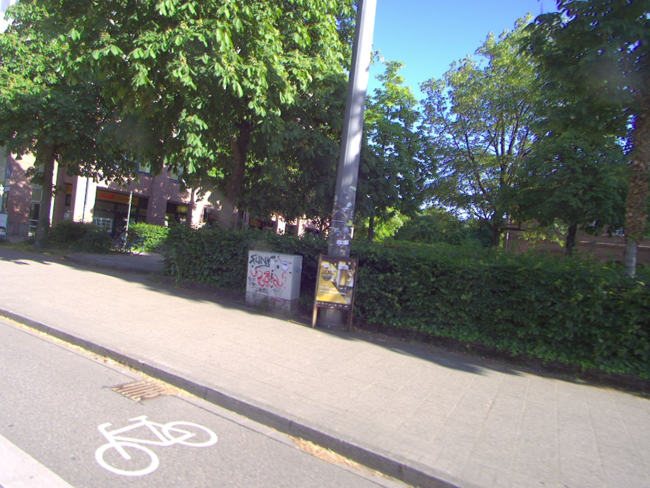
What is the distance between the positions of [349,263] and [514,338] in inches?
112

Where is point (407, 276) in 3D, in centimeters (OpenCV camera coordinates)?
(148, 56, 729)

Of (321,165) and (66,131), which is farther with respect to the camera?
(66,131)

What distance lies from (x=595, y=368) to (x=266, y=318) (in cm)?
515

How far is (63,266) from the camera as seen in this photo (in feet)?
38.2

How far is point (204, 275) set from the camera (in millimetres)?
9563

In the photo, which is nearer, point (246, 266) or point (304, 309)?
point (304, 309)

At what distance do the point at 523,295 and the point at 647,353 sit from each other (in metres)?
1.65

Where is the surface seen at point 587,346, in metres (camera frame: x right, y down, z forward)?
(3.82, 1.44, 5.99)

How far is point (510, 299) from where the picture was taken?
21.4ft

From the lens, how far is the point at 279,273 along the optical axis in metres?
7.85

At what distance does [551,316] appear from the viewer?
6.23 m

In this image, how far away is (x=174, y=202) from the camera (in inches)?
1298

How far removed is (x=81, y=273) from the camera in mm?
10553

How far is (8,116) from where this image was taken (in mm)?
12158

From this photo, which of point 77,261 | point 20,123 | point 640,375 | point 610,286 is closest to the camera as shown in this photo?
point 640,375

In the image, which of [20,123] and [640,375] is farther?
[20,123]

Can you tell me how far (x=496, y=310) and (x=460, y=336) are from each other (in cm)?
72

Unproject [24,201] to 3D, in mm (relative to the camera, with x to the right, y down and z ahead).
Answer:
(-18095, -2490, 23405)

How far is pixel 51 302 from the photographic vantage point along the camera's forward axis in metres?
6.79

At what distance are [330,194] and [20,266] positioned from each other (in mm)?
8783

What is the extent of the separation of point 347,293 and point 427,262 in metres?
1.53

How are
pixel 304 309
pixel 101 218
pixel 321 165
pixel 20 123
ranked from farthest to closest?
pixel 101 218 > pixel 20 123 > pixel 321 165 > pixel 304 309
